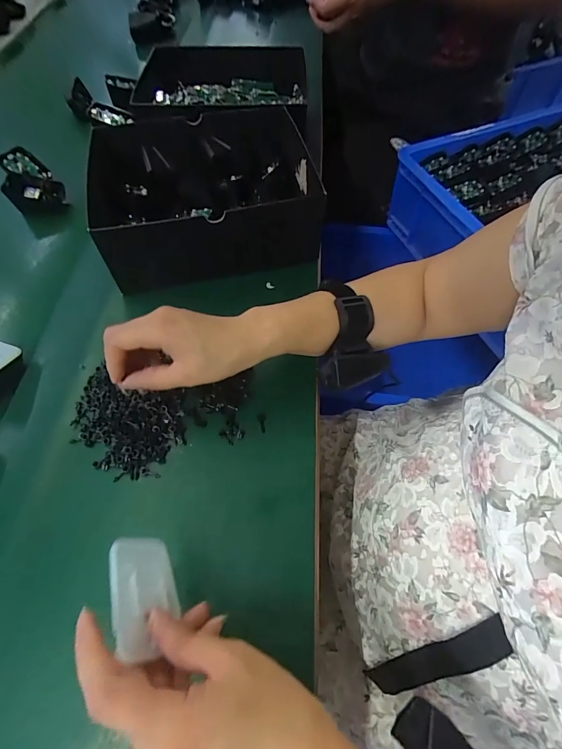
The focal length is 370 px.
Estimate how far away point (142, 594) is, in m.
0.23
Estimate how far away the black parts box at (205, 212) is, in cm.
45.3
